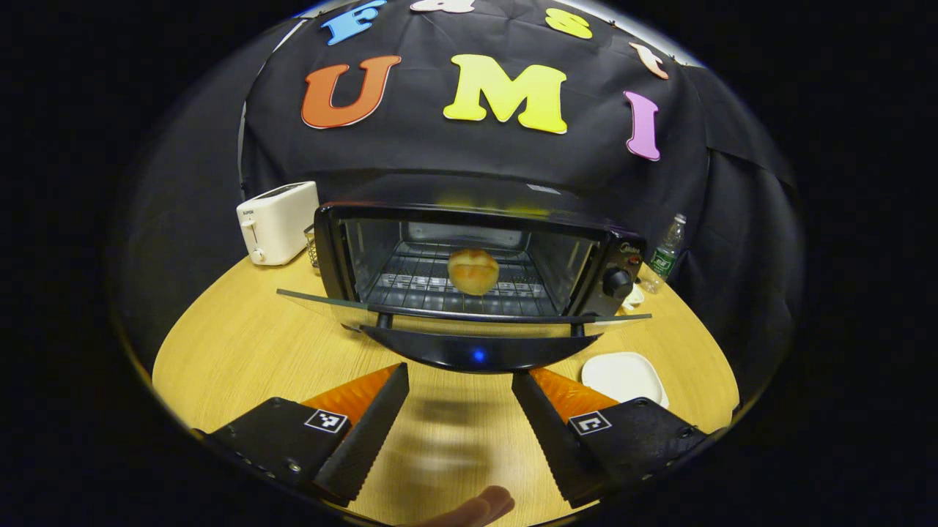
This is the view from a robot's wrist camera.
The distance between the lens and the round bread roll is twenty-seven centimetres.
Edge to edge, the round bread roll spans six centimetres.
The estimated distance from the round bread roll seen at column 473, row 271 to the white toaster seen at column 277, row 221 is thirty-eight centimetres.
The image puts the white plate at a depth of twenty-two centimetres.
